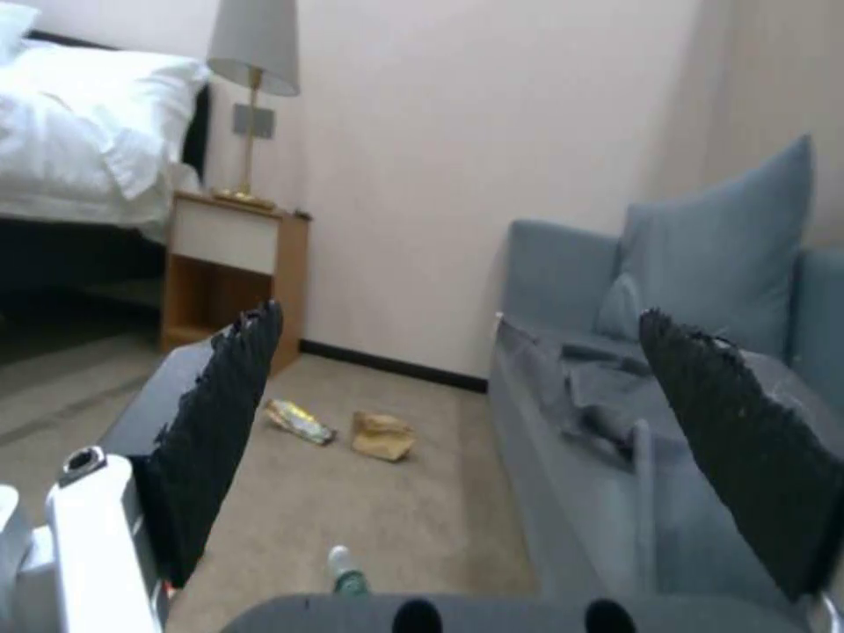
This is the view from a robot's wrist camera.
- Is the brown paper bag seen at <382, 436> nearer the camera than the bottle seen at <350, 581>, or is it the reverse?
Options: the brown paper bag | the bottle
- the bottle
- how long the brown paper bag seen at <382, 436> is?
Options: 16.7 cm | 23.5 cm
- 16.7 cm
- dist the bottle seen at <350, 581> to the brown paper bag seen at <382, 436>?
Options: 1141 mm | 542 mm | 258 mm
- 542 mm
